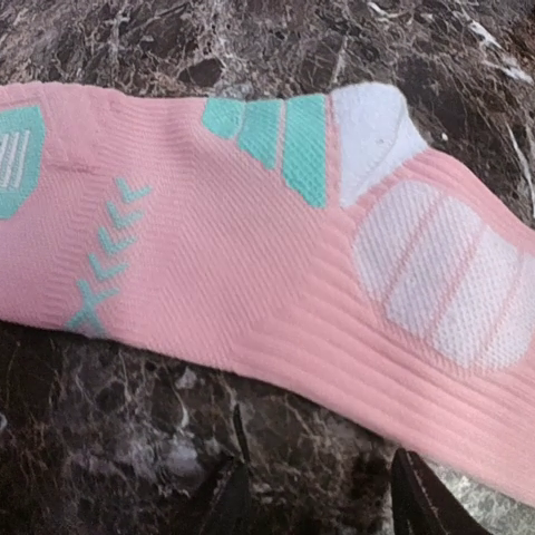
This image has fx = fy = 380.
Looking at the wrist feed, should the fingers be moved up or down to point at the sock located at (290, 244)? up
Forward gap along the tool axis between gripper tips and the sock located at (290, 244)? 0.033 m
The sock located at (290, 244), left or right of the fingertips, and how much? left 0.008 m
